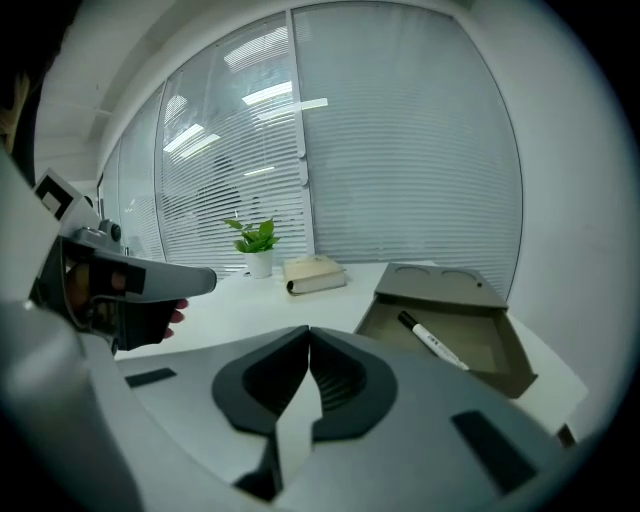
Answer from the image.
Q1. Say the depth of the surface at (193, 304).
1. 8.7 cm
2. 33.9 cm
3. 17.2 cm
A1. 2

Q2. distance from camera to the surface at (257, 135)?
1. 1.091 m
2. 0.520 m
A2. 2

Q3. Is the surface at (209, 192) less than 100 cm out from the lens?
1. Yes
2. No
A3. 1

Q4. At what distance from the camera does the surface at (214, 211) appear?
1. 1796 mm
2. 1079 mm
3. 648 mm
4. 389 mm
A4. 3

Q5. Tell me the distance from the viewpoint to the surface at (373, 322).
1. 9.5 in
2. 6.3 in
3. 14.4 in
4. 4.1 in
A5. 1

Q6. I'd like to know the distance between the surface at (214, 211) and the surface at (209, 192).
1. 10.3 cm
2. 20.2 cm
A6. 1

